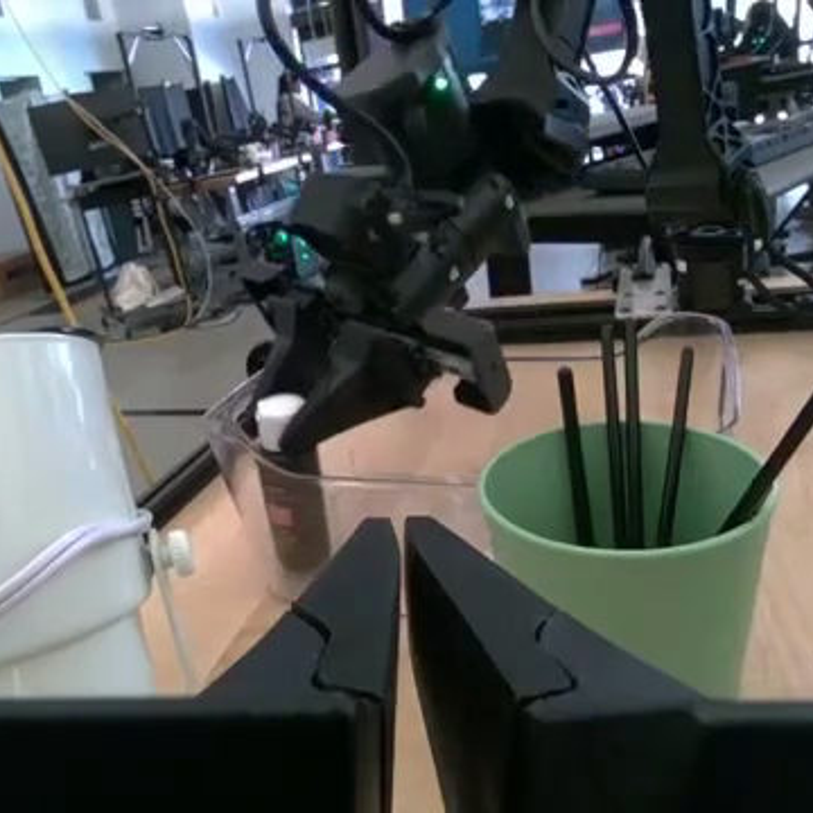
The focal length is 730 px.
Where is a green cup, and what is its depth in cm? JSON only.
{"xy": [662, 599], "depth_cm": 19.1}
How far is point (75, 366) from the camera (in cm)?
23.1
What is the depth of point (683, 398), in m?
0.247
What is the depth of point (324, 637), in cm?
6.8
